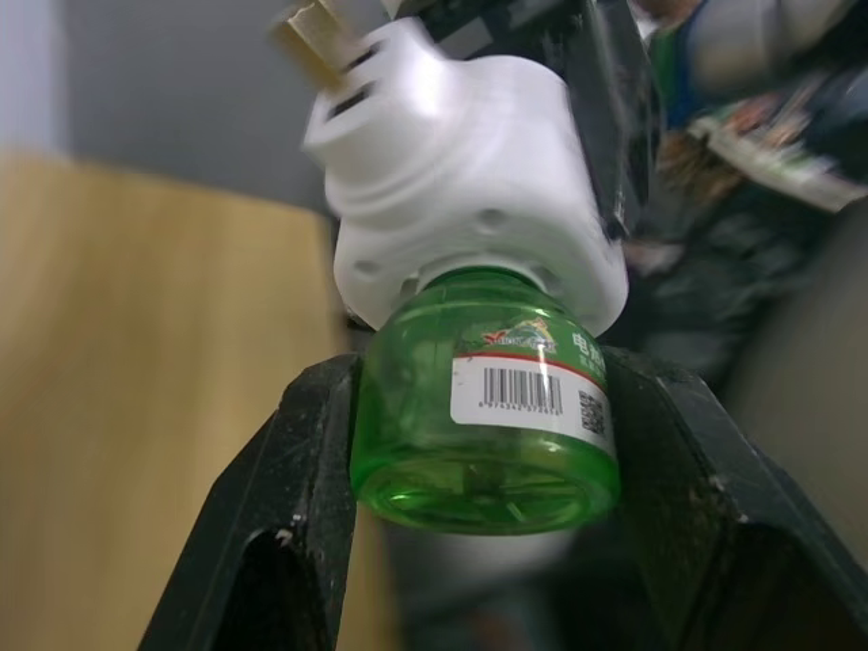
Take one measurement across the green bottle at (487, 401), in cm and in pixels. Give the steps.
True span ≈ 3.6 cm
Edge pixels: (358, 401), (606, 401)
Span in the image = 606 − 358 = 248 px
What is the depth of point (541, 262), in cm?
9.4
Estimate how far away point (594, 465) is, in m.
0.073
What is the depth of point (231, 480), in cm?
6.4
